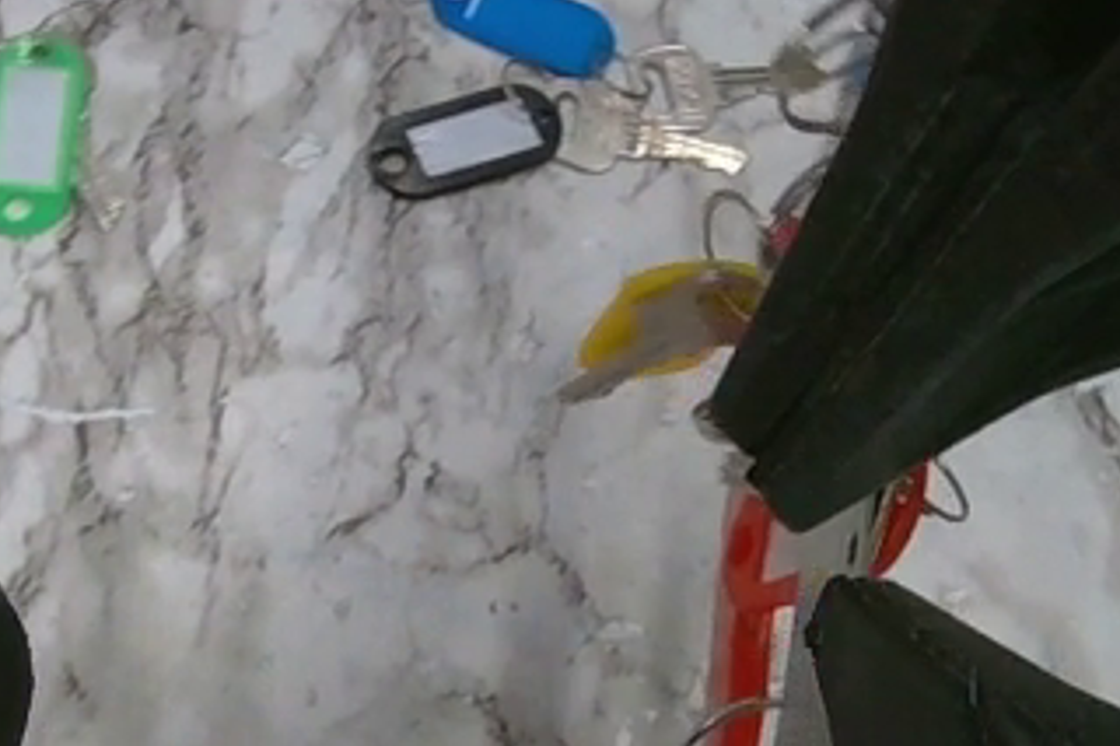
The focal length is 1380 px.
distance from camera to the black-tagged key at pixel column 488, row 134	32.5 centimeters
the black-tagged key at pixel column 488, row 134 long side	4.8 centimeters
